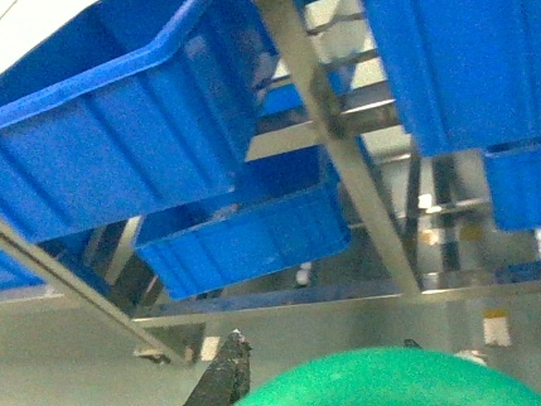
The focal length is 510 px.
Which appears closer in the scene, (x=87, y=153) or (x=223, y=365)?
(x=223, y=365)

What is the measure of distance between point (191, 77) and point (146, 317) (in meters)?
0.788

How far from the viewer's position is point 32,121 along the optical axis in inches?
20.97

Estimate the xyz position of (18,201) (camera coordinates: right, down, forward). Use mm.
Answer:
(-312, -2, 623)

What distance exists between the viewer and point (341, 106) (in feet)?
2.002

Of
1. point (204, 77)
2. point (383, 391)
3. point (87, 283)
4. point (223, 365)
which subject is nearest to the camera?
point (383, 391)

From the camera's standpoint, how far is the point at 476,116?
1.400 feet

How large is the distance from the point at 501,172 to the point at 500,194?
48 millimetres

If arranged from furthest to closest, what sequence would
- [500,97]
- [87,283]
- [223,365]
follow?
[87,283] → [500,97] → [223,365]

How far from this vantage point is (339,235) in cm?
100.5

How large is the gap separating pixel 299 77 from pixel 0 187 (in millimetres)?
380

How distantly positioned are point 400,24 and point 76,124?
13.13 inches

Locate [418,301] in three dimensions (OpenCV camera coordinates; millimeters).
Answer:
(271, 184, 918)

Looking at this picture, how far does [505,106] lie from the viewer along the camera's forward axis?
0.414 m

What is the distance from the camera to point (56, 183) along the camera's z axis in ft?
1.942

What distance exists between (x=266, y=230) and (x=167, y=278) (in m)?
0.258

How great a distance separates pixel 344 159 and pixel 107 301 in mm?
699

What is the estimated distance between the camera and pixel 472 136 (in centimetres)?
44.1

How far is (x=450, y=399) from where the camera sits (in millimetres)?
64

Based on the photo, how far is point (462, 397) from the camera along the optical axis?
2.54 inches

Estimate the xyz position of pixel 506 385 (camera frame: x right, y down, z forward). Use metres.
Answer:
(0.033, 0.025, 0.068)

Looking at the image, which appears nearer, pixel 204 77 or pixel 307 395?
pixel 307 395
